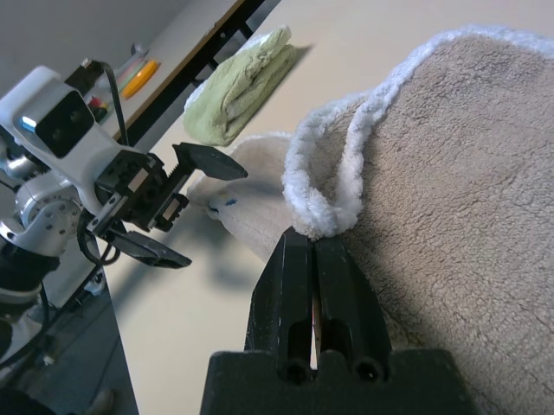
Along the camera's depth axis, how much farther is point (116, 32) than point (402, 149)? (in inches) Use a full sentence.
Taking point (402, 149) as the reference, point (116, 32) is farther away by 74.2 in.
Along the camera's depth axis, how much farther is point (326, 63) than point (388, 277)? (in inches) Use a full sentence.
Taking point (388, 277) as the reference, point (326, 63) is farther away by 11.0 in.
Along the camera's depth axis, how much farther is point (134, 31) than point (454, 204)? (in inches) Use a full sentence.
Taking point (454, 204) as the reference, point (134, 31) is farther away by 76.0 in.
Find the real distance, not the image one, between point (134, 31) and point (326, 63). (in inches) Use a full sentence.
Measured point to point, point (134, 31) and point (326, 63) are 81.7 in apart.
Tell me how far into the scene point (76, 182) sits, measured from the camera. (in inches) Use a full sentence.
Point (76, 182) has a depth from the camera of 9.8 in.
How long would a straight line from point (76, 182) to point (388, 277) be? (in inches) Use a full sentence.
The segment joining point (76, 182) and point (388, 277) has a length of 9.0 in.
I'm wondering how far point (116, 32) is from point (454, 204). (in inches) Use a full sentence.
The distance separating point (454, 204) and point (116, 32) is roughly 93.4 in.
